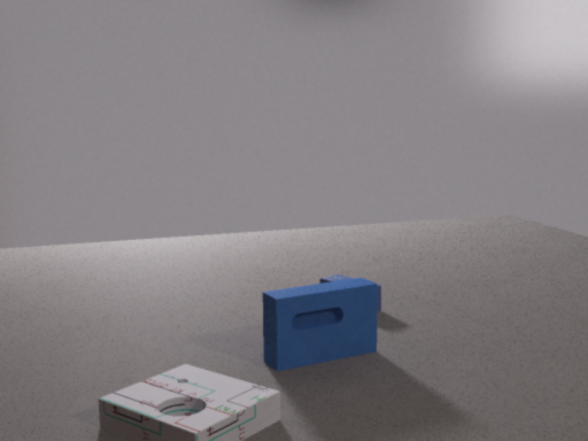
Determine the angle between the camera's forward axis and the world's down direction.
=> approximately 80°
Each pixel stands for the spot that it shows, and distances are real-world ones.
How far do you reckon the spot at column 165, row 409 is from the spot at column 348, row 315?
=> approximately 26 cm
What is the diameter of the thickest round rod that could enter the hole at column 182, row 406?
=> approximately 4 cm
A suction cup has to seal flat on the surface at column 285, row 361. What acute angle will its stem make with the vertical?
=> approximately 90°
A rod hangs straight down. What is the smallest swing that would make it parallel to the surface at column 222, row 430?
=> approximately 0°
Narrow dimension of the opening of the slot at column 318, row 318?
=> approximately 2 cm
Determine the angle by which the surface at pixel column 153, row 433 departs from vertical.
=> approximately 0°
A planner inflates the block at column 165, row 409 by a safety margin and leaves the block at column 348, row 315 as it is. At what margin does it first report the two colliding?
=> approximately 9 cm
